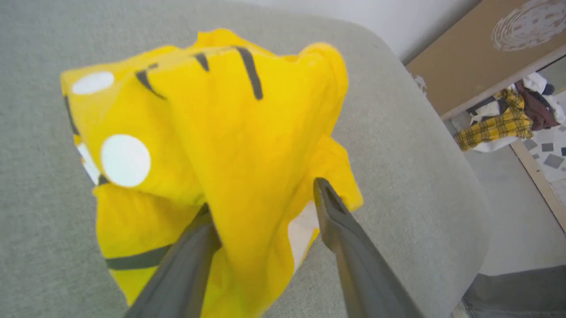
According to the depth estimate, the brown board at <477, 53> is 72 centimetres from the camera.
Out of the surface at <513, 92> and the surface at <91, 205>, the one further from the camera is the surface at <513, 92>.
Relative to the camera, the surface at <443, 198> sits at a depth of 31 centimetres.
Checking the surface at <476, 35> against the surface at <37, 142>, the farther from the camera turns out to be the surface at <476, 35>.
